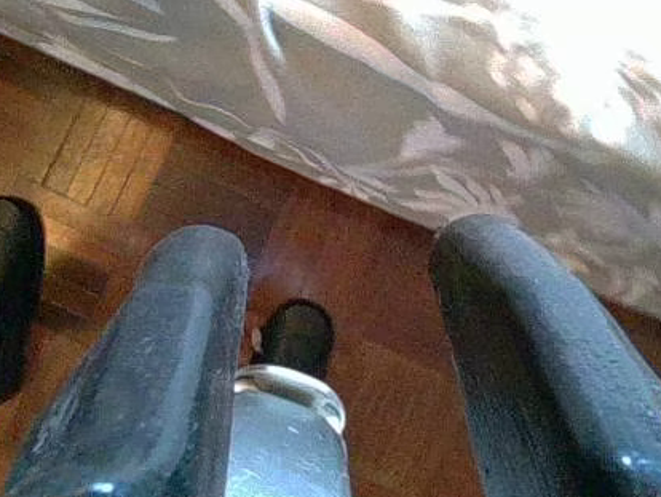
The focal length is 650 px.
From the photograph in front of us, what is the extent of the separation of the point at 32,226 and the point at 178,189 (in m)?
0.145

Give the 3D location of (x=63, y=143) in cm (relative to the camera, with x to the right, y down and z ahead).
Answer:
(-27.3, -10.7, 64.4)

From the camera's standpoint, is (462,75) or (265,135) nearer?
(462,75)

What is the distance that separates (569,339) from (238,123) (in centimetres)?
37.3

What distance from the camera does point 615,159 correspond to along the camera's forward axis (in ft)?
0.995

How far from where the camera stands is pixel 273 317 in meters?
0.645

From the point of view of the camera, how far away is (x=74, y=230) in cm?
65.4

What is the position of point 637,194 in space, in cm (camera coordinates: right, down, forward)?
(15.4, -2.7, 31.8)

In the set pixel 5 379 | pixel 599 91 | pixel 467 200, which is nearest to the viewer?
pixel 599 91

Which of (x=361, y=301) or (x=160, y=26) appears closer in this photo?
(x=160, y=26)

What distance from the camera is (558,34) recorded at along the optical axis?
25.4 centimetres

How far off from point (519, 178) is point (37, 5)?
28.9 cm

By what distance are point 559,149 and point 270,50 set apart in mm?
146

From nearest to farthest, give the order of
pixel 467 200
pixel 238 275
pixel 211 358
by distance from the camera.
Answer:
pixel 211 358
pixel 238 275
pixel 467 200

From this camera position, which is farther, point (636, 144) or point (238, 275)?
point (636, 144)

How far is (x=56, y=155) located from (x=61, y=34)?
0.279 m

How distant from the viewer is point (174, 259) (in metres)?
0.082

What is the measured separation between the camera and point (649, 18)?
244 mm

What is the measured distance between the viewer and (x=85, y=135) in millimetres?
644

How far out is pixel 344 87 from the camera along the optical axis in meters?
0.317

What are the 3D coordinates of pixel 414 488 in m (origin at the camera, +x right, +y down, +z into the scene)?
(0.088, 0.252, 0.690)

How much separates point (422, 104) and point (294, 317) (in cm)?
36.5

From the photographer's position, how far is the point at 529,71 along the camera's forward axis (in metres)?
0.271
